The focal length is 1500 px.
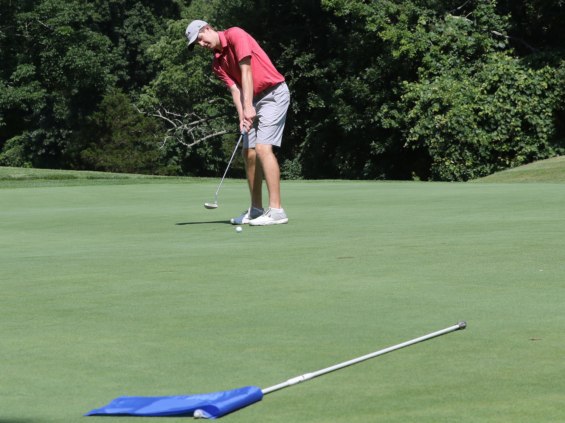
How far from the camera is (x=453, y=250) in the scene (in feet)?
31.5

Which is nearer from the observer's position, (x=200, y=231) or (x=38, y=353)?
(x=38, y=353)

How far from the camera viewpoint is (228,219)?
1553 centimetres

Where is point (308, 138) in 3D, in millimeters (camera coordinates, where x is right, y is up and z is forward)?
(1111, 3111, 64117)

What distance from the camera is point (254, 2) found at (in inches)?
2729

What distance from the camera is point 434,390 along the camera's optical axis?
14.0 feet

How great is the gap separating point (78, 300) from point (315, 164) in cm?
5816

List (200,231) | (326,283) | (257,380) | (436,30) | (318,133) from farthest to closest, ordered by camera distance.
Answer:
(318,133) > (436,30) > (200,231) > (326,283) > (257,380)

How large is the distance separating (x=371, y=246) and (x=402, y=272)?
206 cm

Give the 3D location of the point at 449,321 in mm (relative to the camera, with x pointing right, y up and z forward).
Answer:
(655, -432, 5883)

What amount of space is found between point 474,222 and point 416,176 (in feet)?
135

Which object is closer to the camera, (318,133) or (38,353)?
(38,353)

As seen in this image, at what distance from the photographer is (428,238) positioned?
10774mm

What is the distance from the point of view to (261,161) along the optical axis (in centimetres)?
1457

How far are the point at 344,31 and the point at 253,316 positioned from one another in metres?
59.0

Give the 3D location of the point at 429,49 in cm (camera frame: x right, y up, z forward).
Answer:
(496, 546, 5059)

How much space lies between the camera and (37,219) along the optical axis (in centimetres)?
1627

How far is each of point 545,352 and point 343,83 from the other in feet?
175

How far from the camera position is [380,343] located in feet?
17.5

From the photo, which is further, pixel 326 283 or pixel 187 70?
pixel 187 70

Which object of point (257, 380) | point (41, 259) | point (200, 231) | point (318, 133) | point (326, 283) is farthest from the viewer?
point (318, 133)

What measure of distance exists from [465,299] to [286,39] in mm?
59487

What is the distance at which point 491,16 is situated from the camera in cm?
5070
